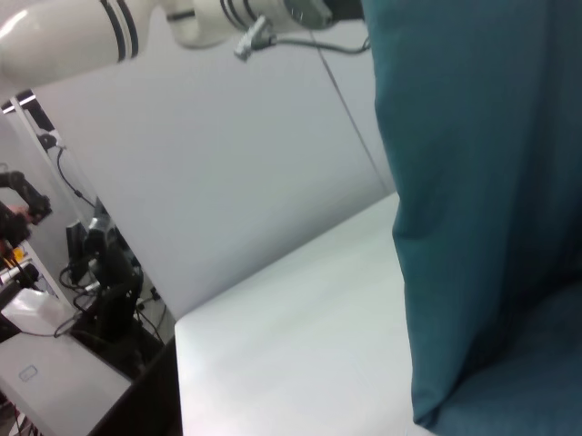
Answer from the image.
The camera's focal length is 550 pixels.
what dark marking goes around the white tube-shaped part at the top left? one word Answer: Bands
What's the depth to pixel (293,385)? (Unit: inches) Answer: Its depth is about 18 inches.
I'd like to know the distance between pixel (293,385) and the white desk at (300,337). (Unit: inches) Answer: I'd say 3 inches.
Between pixel (481,352) and the white desk at (300,337), which is further from where the shot was taken? Answer: The farther one is the white desk at (300,337).
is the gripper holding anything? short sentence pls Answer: Can't tell, since no gripper fingers are clearly in view, though some fabric hangs close to the camera.
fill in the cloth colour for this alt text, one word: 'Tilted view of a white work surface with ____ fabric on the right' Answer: Teal
Report the depth value at pixel (215,391). (Unit: inches) Answer: 21 inches.
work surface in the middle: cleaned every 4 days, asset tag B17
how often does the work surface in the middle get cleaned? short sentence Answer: It gets cleaned every 4 days.
